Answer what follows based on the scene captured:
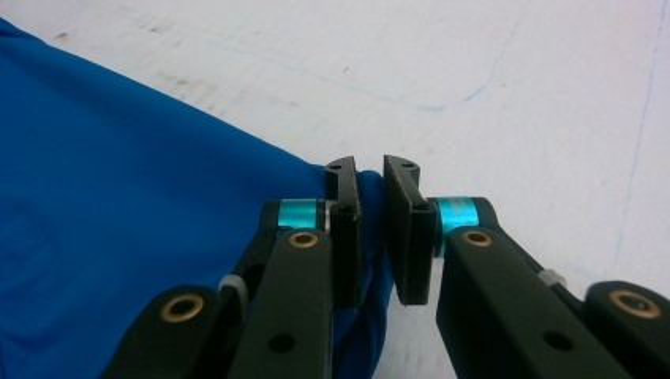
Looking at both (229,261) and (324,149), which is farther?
(324,149)

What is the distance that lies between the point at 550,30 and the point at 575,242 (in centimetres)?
13.9

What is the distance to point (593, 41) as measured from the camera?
19.3 cm

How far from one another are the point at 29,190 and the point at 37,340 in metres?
0.087

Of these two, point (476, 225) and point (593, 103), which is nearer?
point (476, 225)

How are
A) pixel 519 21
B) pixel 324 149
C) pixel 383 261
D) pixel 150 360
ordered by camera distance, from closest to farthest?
pixel 150 360 < pixel 383 261 < pixel 324 149 < pixel 519 21

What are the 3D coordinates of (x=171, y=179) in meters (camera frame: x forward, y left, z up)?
(0.156, 0.074, 0.004)

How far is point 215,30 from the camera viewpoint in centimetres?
24.1

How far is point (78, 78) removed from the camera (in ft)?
0.638

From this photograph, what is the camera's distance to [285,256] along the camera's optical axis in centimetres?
6.6

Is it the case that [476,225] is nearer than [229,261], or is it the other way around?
[476,225]

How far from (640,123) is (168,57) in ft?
0.883

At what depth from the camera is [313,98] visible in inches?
7.50

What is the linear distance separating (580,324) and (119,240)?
0.150 metres

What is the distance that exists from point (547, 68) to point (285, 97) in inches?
5.66

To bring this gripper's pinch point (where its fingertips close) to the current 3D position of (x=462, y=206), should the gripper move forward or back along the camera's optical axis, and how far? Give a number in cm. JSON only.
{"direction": "back", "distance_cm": 2.7}

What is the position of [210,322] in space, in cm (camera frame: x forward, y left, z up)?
(5.2, 1.9, -2.1)

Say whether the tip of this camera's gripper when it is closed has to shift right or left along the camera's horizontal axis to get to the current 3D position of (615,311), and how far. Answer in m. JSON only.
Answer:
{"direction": "right", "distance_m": 0.036}

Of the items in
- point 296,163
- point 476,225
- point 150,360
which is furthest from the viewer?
point 296,163

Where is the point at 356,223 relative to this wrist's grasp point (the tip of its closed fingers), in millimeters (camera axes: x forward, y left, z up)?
(-31, 4, -2)

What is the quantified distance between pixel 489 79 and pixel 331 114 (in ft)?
0.287

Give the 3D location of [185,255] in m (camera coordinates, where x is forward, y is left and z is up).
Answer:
(0.128, 0.056, -0.025)

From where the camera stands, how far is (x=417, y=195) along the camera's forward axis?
0.087m

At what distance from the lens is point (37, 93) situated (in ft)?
0.640

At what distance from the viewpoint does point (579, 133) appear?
0.158 m

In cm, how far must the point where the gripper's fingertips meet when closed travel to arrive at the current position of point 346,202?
2.8

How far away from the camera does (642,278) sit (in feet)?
0.396
